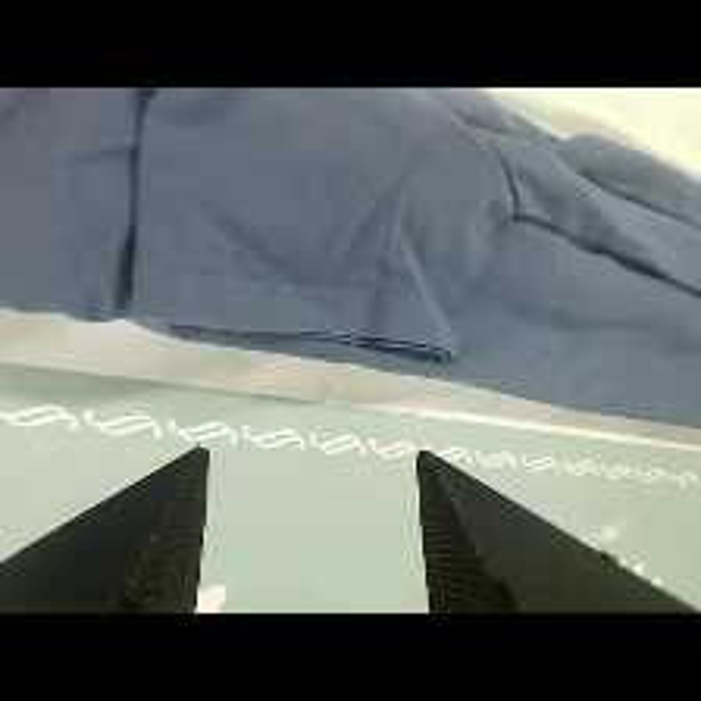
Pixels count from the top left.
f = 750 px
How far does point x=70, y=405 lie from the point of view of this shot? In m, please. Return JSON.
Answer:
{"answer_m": 0.298}
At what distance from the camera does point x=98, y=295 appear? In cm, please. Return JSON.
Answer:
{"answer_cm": 29.5}
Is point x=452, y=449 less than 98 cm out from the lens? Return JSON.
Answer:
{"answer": true}
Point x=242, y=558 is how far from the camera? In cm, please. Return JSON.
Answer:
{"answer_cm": 33.7}
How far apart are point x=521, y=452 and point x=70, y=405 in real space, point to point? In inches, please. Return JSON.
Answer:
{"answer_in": 9.8}
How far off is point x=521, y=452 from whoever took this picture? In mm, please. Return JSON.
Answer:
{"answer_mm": 426}
